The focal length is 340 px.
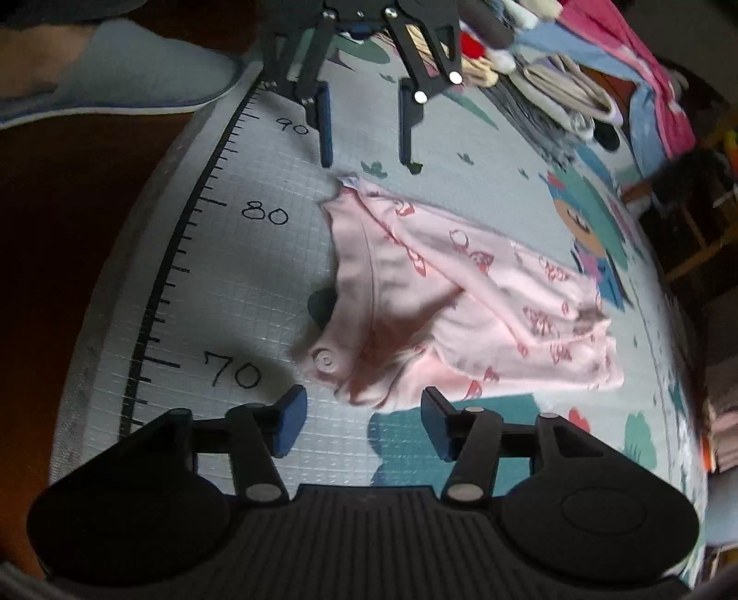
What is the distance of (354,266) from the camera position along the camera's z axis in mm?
208

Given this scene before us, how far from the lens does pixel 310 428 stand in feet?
0.52

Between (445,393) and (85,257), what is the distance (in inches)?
8.35

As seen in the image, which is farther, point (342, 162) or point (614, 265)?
point (614, 265)

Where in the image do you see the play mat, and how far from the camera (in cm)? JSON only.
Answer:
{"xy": [258, 277], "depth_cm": 17.5}

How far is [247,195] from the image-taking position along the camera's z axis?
0.19 m

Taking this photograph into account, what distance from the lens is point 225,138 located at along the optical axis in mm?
201

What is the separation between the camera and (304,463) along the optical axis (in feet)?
0.49

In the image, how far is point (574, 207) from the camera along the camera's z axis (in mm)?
517

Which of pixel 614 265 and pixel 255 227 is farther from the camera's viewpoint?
pixel 614 265

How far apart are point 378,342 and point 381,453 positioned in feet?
0.20

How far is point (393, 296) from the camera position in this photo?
0.21 meters

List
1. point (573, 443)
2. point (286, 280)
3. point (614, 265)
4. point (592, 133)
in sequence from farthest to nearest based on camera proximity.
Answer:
point (614, 265)
point (592, 133)
point (286, 280)
point (573, 443)

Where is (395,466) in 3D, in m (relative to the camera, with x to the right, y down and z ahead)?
(0.015, 0.083, 0.170)

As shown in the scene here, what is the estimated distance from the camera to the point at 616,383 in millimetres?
325

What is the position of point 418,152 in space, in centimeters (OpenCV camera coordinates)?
(5.0, -15.5, 30.7)

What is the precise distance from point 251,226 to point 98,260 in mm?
90

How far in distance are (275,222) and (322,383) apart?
98 millimetres

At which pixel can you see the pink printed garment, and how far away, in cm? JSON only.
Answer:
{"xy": [461, 295], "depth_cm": 23.3}
